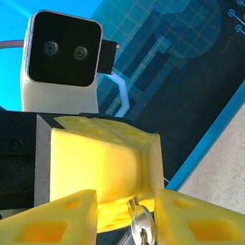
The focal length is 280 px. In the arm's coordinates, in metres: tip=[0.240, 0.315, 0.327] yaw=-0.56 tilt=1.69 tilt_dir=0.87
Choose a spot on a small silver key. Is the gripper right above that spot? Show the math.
Small silver key: at (141, 225)
Where the gripper would land: (125, 202)
Offset right in the image ≈ -0.003 m
Offset up in the image ≈ -0.001 m
Image right, in the arm's axes = (cos(yaw), sin(yaw)) = (cos(-0.56), sin(-0.56)) = (0.847, -0.531)
Image up, in the arm's axes = (-sin(yaw), cos(yaw)) = (0.531, 0.847)
Move = offset right × image right + offset up × image up = -0.003 × (0.847, -0.531) + (-0.001) × (0.531, 0.847) = (-0.003, 0.001) m
Goal = tip + move = (0.240, 0.315) + (-0.003, 0.001) = (0.237, 0.316) m
Length of the move = √((-0.003)² + 0.001²) = 0.003 m
Lined up (within 0.02 m)? 0.003 < 0.02, so yes
